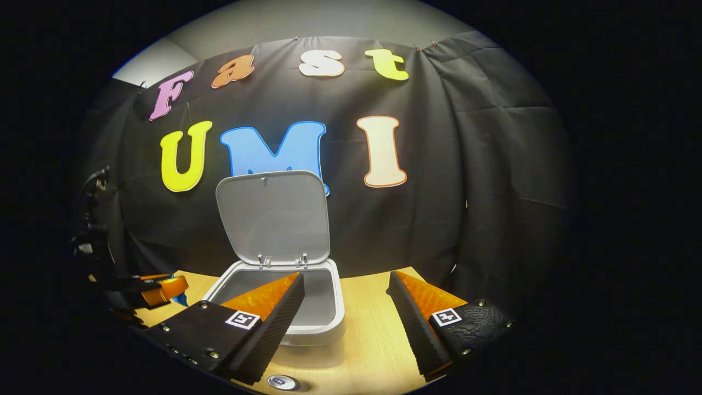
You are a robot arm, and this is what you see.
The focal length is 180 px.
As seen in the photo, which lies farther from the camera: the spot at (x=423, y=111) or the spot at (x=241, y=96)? The spot at (x=423, y=111).
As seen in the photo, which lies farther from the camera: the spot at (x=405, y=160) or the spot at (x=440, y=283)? The spot at (x=440, y=283).
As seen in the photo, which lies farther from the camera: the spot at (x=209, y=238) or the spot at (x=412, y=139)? The spot at (x=412, y=139).
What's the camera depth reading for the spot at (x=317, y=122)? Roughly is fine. About 53 cm.
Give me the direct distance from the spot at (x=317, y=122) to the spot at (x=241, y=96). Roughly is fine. About 33 cm.
